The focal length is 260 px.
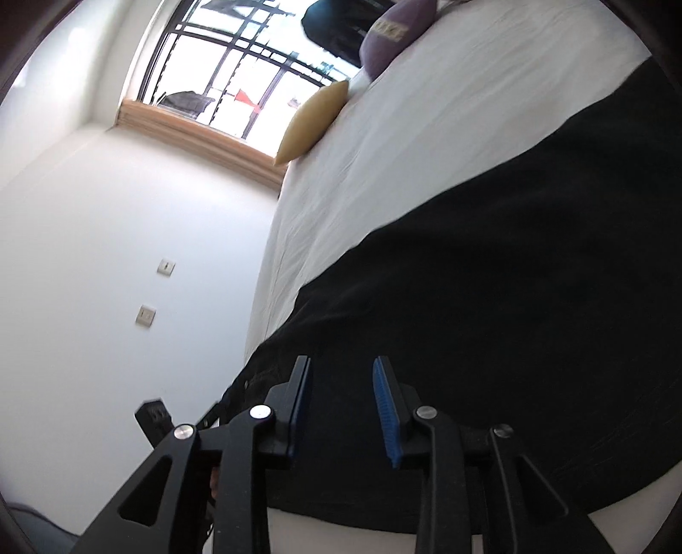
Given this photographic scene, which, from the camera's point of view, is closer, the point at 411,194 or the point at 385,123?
the point at 411,194

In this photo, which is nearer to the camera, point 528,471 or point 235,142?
point 528,471

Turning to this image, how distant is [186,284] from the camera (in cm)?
116.7

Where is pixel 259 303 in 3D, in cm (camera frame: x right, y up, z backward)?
(-19.5, -2.3, -60.7)

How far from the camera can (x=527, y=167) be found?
0.437ft

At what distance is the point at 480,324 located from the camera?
0.445 feet

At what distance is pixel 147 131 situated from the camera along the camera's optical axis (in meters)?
1.374

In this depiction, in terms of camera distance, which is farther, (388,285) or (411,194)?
(411,194)

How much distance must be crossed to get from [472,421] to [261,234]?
1.721m

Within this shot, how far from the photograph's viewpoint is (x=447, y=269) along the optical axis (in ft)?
0.533

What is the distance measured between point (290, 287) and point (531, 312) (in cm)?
39.6

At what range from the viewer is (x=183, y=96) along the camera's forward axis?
1868mm

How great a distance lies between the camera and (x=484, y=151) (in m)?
0.181

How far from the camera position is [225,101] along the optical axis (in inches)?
86.69

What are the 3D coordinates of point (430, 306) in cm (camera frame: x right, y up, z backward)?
(5.9, -0.8, -16.3)

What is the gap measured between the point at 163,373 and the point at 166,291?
0.415 meters

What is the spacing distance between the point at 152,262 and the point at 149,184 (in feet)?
2.157

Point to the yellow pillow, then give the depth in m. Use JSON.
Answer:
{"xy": [313, 124], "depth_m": 0.723}
